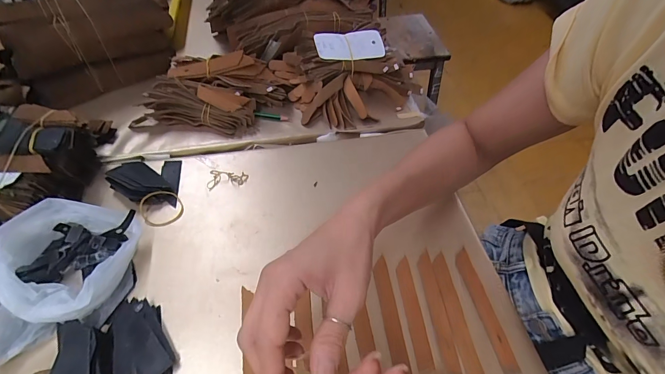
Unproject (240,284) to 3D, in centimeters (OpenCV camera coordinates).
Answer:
(-9.7, 10.3, 35.5)

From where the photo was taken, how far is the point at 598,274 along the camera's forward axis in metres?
0.245

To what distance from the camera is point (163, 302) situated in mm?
342

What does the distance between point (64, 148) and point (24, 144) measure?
40 mm

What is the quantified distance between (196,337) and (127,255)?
0.360ft

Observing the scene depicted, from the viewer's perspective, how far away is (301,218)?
0.411 m

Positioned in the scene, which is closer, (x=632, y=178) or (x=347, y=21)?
(x=632, y=178)

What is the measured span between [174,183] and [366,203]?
0.278 metres

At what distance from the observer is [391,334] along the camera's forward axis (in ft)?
1.098

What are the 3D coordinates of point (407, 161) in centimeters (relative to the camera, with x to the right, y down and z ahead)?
(7.5, -2.6, 33.7)

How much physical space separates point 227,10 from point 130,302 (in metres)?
0.460

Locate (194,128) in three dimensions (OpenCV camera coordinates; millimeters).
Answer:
(-198, -84, 484)

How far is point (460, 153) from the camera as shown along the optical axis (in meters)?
0.352

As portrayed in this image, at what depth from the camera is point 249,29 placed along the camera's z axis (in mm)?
560

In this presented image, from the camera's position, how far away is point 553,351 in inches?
14.00

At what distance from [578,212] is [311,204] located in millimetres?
271

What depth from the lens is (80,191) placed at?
0.409 m

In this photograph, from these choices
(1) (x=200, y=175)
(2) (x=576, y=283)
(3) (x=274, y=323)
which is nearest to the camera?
(3) (x=274, y=323)

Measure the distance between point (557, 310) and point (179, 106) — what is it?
52.5 cm

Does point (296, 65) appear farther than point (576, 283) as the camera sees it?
Yes

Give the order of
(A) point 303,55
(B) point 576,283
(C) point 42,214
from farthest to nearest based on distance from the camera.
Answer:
(A) point 303,55
(C) point 42,214
(B) point 576,283

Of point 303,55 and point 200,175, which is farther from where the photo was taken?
point 303,55

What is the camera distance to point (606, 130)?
23.6 cm
